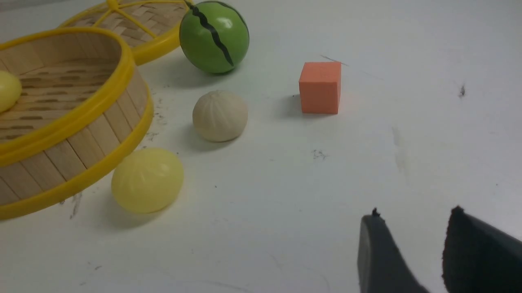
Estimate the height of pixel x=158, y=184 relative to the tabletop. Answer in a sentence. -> It's 28 mm up.
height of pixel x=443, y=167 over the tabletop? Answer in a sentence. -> Its height is 0 mm.
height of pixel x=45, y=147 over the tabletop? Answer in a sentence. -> It's 54 mm up.
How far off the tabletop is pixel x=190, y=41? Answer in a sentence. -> Its height is 51 mm.
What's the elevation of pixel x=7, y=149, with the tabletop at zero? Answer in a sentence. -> Its height is 65 mm.
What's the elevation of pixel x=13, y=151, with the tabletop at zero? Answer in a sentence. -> Its height is 62 mm.
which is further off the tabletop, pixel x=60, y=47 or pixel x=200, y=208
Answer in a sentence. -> Pixel x=60, y=47 is higher.
